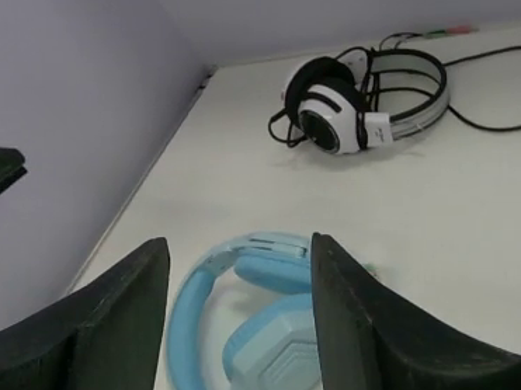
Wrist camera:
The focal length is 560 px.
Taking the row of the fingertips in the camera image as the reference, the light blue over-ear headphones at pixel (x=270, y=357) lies below it.
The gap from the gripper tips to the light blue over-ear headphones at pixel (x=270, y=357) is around 33.9 cm.
